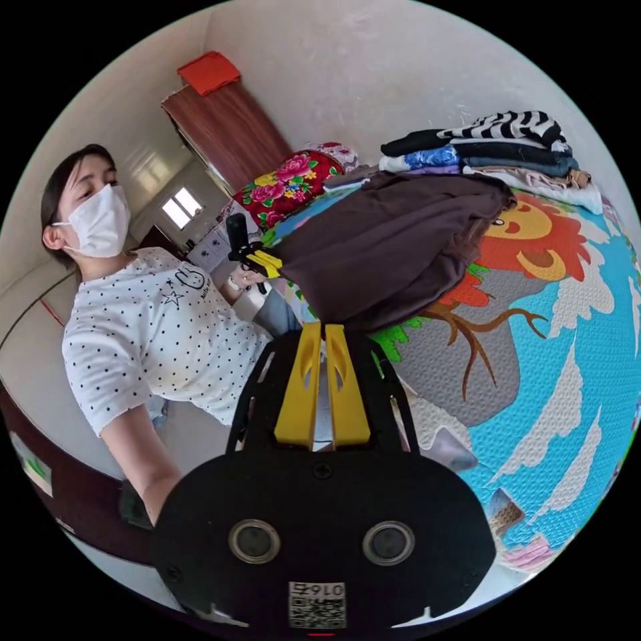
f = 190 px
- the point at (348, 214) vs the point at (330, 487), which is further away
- The point at (348, 214).
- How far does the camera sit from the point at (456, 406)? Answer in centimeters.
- About 16.3 cm.
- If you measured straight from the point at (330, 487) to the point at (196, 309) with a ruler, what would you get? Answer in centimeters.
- About 56.3 cm.
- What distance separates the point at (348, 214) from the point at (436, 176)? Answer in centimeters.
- About 38.9 cm.
